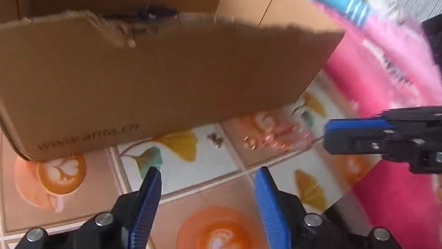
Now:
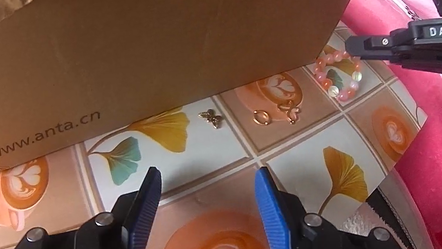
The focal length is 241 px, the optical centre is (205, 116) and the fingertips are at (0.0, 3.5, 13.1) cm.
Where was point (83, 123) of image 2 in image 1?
[123, 131]
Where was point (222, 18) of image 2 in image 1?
[237, 71]
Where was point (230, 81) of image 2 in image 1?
[230, 112]
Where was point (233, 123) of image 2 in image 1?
[229, 144]
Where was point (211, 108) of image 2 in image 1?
[214, 132]
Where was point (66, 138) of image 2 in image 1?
[106, 141]
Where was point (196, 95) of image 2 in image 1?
[205, 120]
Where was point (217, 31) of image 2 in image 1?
[231, 79]
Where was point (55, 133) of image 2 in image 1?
[100, 136]
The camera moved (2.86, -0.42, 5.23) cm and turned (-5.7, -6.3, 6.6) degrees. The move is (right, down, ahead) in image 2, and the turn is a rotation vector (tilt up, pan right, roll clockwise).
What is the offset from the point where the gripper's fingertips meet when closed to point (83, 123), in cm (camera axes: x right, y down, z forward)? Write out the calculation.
Match in image 1: (123, 131)
Lens distortion: too large to triangulate
Depth ~ 12.3 cm
Right of the camera ~ -6.8 cm
Down from the camera ~ 0.4 cm
Offset = (right, down, depth) - fingertips = (-6.8, 0.4, 12.3) - (0.0, 3.5, 13.1) = (-6.8, -3.1, -0.8) cm
Is that point where the fingertips would close? no
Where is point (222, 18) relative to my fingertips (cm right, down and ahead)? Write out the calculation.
Match in image 1: (237, 71)
Lens distortion: small
With the camera's turn undone = (237, 71) rotated by (5.7, 6.3, -6.6) degrees = (258, 39)
Shift in x = 258 - 222 = 36 px
Pixels from centre = 258 - 205 = 53 px
Depth = (focal length * move right - pixels from centre * move ahead) / shift = (241 * 2.86 - 53 * 5.23) / 36 = (689.26 - 277.19) / 36 = 412.07 / 36 = 11.4 cm
Right of the camera ~ 0.9 cm
Down from the camera ~ -4.9 cm
Offset = (right, down, depth) - fingertips = (0.9, -4.9, 11.4) - (0.0, 3.5, 13.1) = (0.9, -8.4, -1.7) cm
Is that point where the fingertips would close? no
